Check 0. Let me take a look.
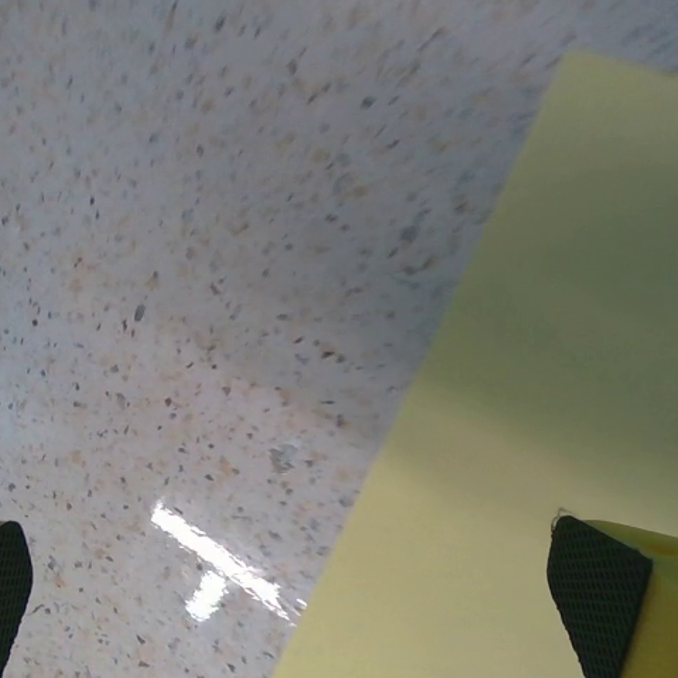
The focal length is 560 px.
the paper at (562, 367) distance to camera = 13.6 cm
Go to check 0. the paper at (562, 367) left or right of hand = right
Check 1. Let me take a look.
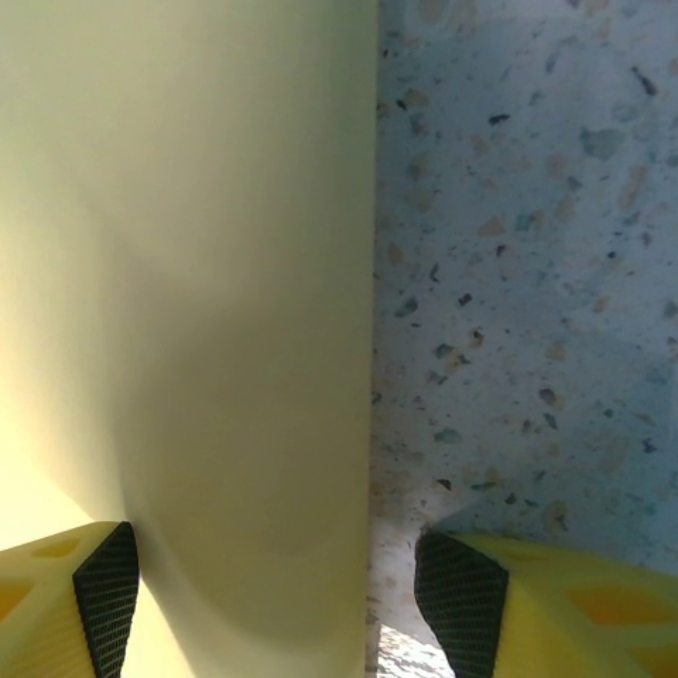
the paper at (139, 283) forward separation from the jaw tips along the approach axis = 0.7 cm
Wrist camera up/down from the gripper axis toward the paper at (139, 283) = up
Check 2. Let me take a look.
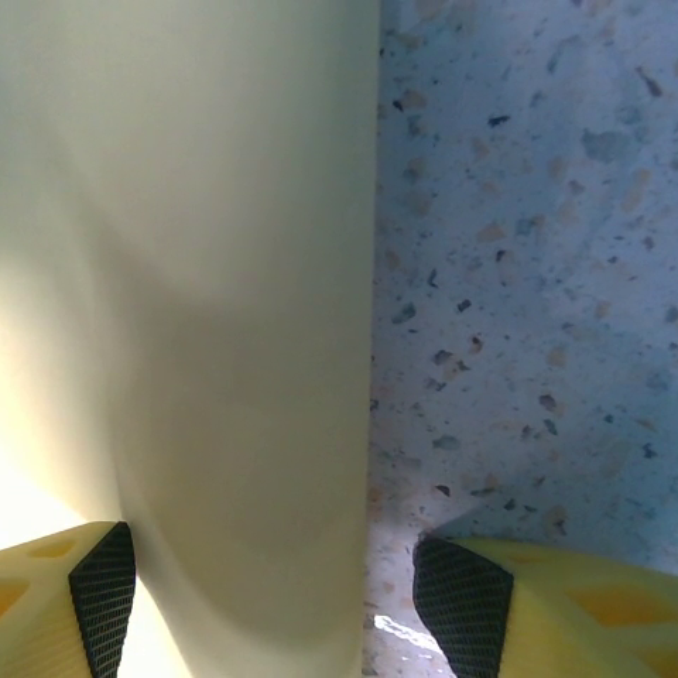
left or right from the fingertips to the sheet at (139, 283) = left
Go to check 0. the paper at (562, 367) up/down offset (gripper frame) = up by 0.7 cm
